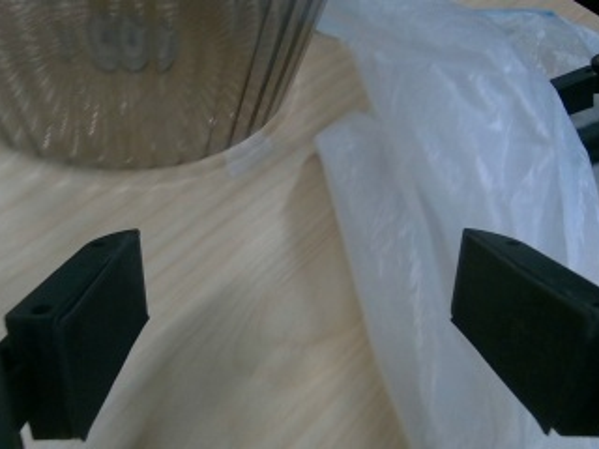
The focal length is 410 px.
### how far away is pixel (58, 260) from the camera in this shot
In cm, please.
around 13.5 cm

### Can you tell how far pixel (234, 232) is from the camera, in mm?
around 162 mm

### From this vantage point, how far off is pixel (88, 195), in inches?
around 5.9 in

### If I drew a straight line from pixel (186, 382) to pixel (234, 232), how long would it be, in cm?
around 5.9 cm

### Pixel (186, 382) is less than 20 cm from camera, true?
yes

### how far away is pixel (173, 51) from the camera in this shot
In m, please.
around 0.123 m

